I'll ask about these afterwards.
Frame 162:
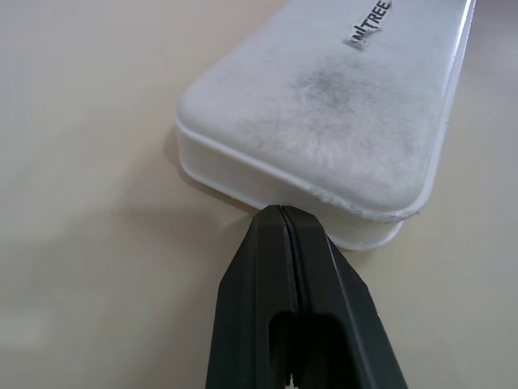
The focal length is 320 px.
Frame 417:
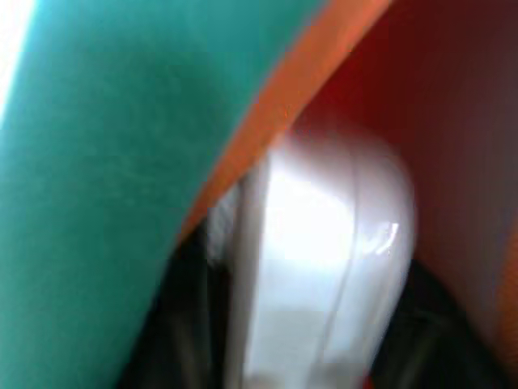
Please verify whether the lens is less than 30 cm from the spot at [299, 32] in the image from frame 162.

Yes

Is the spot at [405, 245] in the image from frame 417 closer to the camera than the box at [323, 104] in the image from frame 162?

Yes

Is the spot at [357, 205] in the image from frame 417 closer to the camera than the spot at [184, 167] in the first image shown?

Yes

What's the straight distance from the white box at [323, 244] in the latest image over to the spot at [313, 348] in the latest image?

2.0 cm

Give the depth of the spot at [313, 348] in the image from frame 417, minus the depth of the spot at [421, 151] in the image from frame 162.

-3.2 cm

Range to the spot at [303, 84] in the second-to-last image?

10.3 cm

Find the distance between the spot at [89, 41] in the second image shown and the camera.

5.0 cm

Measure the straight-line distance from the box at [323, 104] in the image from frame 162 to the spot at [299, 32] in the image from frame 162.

4.2 cm

